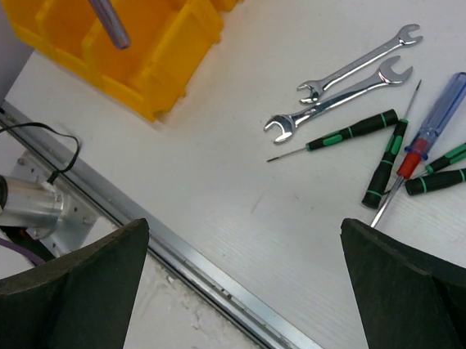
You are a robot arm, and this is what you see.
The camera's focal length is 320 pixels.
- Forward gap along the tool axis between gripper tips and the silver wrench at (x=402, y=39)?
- 267 millimetres
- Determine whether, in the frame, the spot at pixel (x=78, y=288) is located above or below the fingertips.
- below
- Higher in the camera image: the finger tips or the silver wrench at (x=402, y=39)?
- the silver wrench at (x=402, y=39)
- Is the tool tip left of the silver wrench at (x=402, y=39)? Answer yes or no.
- yes
